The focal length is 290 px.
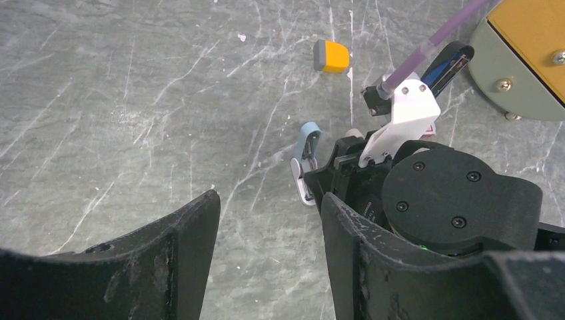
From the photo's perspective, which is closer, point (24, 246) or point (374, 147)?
point (374, 147)

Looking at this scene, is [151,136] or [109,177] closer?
[109,177]

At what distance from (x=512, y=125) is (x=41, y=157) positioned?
0.751 meters

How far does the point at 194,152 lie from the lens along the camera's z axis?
14.17 inches

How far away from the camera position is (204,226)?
0.391 ft

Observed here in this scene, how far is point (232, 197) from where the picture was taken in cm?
36.1

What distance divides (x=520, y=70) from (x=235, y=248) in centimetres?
51.7

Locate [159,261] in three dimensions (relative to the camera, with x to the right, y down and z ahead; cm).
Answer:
(-3.2, 2.6, 7.6)

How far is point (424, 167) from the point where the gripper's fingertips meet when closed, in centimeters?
8.9

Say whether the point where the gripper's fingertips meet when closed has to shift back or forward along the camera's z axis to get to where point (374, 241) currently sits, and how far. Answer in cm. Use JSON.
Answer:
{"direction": "back", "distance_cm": 6.7}

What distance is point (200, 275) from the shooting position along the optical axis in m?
0.113

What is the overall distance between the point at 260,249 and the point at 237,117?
0.174 m

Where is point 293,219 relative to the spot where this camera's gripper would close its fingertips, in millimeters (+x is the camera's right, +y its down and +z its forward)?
(21, 58, 228)

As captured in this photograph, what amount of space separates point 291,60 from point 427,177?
32.7 cm

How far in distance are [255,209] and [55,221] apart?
0.708ft

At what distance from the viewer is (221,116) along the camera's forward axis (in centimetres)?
38.1

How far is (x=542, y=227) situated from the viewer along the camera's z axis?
18.4cm

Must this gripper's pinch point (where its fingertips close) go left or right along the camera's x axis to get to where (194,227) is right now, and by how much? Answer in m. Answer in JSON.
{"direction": "left", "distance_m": 0.026}

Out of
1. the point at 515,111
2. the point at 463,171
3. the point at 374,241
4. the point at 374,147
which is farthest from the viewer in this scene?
the point at 515,111

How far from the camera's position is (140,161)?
0.338m

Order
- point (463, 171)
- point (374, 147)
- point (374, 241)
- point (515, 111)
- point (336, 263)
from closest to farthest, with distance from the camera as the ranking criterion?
point (374, 241) < point (336, 263) < point (463, 171) < point (374, 147) < point (515, 111)

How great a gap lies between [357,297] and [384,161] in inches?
7.60

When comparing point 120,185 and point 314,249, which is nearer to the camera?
point 120,185

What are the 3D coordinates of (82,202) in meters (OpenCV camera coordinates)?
(-0.218, 0.044, 0.311)

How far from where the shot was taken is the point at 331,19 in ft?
1.560

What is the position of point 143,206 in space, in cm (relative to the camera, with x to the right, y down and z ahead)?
(-15.8, 5.1, 32.8)

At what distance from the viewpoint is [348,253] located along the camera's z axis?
0.299 feet
